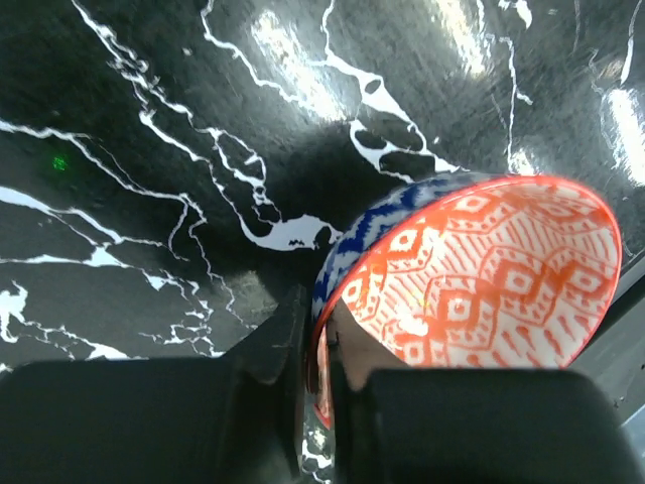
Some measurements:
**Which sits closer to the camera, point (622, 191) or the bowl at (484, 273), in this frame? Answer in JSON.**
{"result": "bowl at (484, 273)"}

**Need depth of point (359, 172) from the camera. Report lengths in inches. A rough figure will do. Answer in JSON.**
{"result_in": 6}

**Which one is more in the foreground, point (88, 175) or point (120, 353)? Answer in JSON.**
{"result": "point (88, 175)"}

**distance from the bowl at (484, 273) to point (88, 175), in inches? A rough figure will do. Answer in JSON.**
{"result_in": 6}

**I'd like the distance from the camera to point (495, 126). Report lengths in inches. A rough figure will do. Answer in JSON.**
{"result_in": 7}

